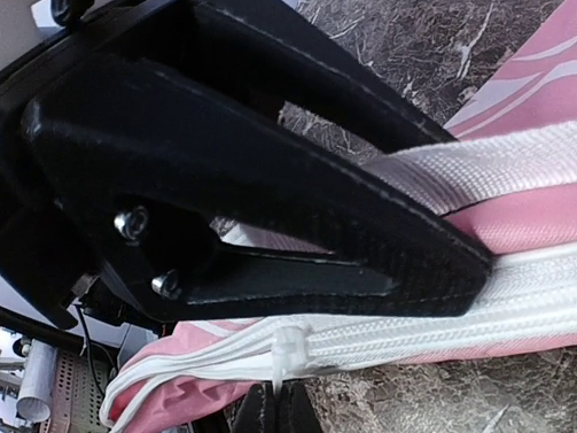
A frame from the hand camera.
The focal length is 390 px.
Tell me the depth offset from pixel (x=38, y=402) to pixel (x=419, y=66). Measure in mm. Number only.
-253
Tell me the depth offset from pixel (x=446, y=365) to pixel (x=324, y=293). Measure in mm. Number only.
-101
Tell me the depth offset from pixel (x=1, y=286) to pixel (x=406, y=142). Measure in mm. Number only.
-561
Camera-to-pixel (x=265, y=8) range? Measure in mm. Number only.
77
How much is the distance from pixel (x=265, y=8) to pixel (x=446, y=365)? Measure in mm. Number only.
182
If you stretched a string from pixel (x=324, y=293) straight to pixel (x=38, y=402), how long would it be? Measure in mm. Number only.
716
